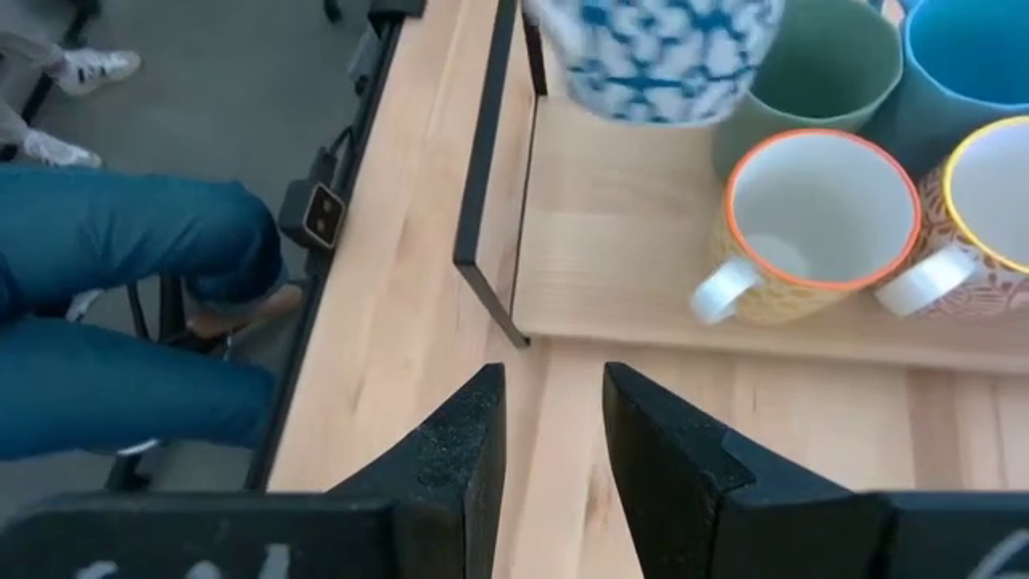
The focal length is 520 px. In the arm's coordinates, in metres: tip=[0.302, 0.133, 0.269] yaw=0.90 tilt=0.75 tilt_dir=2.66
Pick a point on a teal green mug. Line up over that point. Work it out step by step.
Teal green mug: pixel (830, 71)
Where the gripper would land: (596, 463)
Error right in the picture ≈ 0.158 m
Error up in the picture ≈ 0.221 m
Picture right, in the arm's axes = (cos(yaw), sin(yaw)) = (cos(0.90), sin(0.90)) = (0.622, 0.783)
Picture up, in the arm's axes = (-sin(yaw), cos(yaw)) = (-0.783, 0.622)
Move = error right × picture right + error up × picture up = 0.158 × (0.622, 0.783) + 0.221 × (-0.783, 0.622) = (-0.075, 0.261) m
Goal = tip + move = (0.302, 0.133) + (-0.075, 0.261) = (0.227, 0.394) m
Distance to move = √((-0.075)² + 0.261²) = 0.272 m
Lined up already (within 0.02 m)? 0.272 ≥ 0.02, so no
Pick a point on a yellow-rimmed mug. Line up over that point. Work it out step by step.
Yellow-rimmed mug: pixel (967, 279)
Where the gripper would land: (596, 463)
Error right in the picture ≈ 0.183 m
Error up in the picture ≈ 0.075 m
Picture right, in the arm's axes = (cos(yaw), sin(yaw)) = (cos(0.90), sin(0.90)) = (0.622, 0.783)
Picture up, in the arm's axes = (-sin(yaw), cos(yaw)) = (-0.783, 0.622)
Move = error right × picture right + error up × picture up = 0.183 × (0.622, 0.783) + 0.075 × (-0.783, 0.622) = (0.055, 0.190) m
Goal = tip + move = (0.302, 0.133) + (0.055, 0.190) = (0.357, 0.323) m
Distance to move = √(0.055² + 0.190²) = 0.198 m
Lined up already (within 0.02 m)? 0.198 ≥ 0.02, so no
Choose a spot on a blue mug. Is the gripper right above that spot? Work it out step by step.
Blue mug: pixel (952, 24)
Where the gripper would land: (596, 463)
Error right in the picture ≈ 0.223 m
Error up in the picture ≈ 0.237 m
Picture right, in the arm's axes = (cos(yaw), sin(yaw)) = (cos(0.90), sin(0.90)) = (0.622, 0.783)
Picture up, in the arm's axes = (-sin(yaw), cos(yaw)) = (-0.783, 0.622)
Move = error right × picture right + error up × picture up = 0.223 × (0.622, 0.783) + 0.237 × (-0.783, 0.622) = (-0.047, 0.322) m
Goal = tip + move = (0.302, 0.133) + (-0.047, 0.322) = (0.255, 0.455) m
Distance to move = √((-0.047)² + 0.322²) = 0.325 m
Lined up (within 0.02 m)? 0.325 ≥ 0.02, so no
